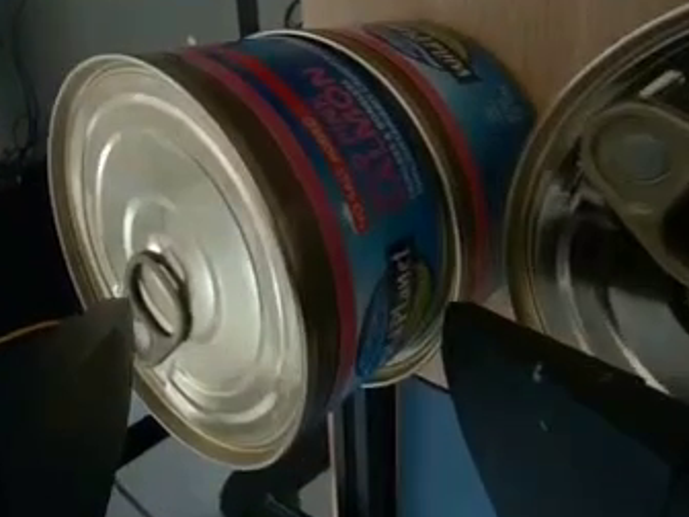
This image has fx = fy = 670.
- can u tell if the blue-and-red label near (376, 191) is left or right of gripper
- Relative to the gripper, the blue-and-red label near (376, 191) is on the right.
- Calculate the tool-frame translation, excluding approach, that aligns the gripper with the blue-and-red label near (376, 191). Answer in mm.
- The in-plane displacement from the gripper axis to the blue-and-red label near (376, 191) amounts to 11 millimeters to the right and 22 millimeters up.
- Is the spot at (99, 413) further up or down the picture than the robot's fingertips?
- The spot at (99, 413) is further down in the picture.
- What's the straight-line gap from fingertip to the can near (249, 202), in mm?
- The can near (249, 202) lies roughly 26 millimeters from the fingertips.
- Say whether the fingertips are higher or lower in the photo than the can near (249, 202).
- The fingertips are lower in the photo.
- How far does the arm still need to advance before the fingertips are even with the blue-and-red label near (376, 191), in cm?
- Moving straight along its axis, the tool tip reaches the level of the blue-and-red label near (376, 191) after 0.7 centimeters.
